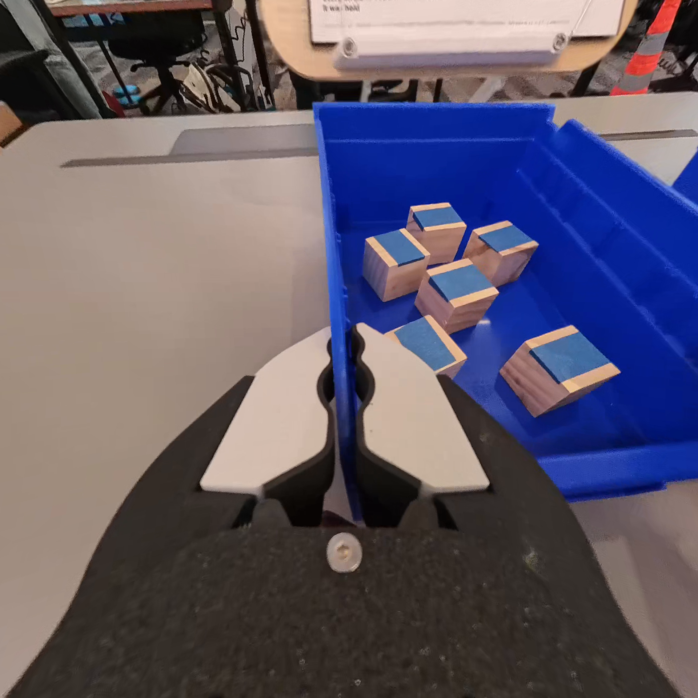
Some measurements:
please estimate depth for the blue bin seen at (434,124)
No need to be exact.
26 cm
Taking depth into account, what's the distance between the orange cone seen at (649,49) and the blue bin seen at (434,124)? No need to be exact.
182 cm
How far do you reckon the spot at (446,457) is from the spot at (285,107)? No need to be exact.
312 cm
What depth does the camera see the spot at (446,457) at? No need to be exact.
7 cm
distance from the spot at (134,54) to the spot at (540,105)? No need to be exact.
296 cm
